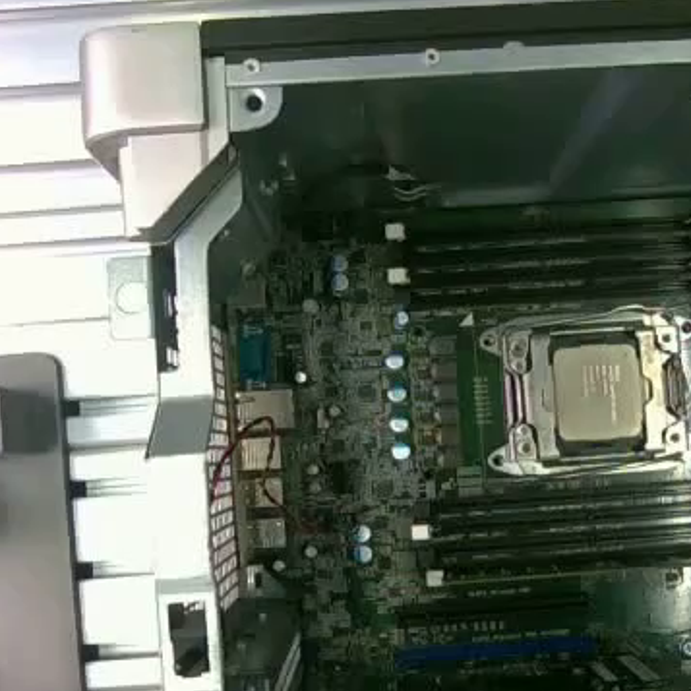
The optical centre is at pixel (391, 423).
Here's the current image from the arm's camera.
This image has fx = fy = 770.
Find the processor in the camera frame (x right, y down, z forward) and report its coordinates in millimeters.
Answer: 90, -15, 352
